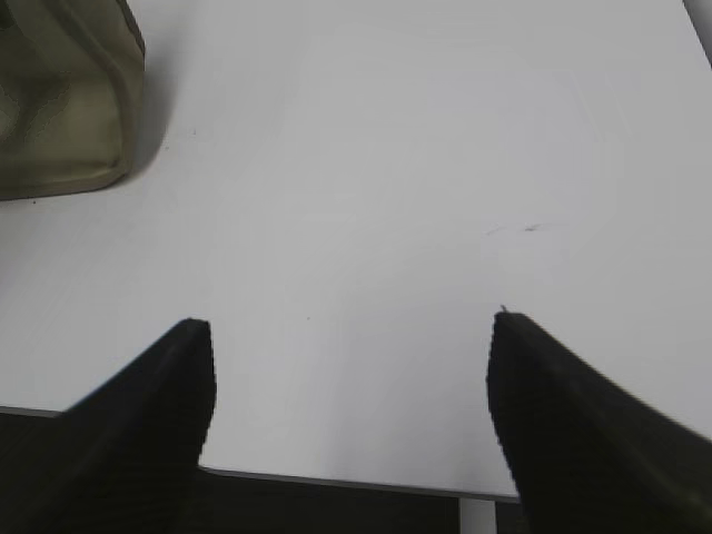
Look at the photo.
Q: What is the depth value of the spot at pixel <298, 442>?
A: 10.5 inches
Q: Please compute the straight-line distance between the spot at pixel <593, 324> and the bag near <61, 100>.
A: 13.7 inches
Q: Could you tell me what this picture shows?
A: It shows a mostly bare white tabletop seen from above, with an olive-brown object in the top left corner and dark gripper fingers in the foreground.
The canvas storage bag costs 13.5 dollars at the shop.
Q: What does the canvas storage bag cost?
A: 13.5 dollars
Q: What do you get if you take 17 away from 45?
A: Taking 17 away from 45 leaves 28.
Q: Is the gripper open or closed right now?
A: It's open
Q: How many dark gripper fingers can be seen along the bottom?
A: There are two dark gripper fingers.
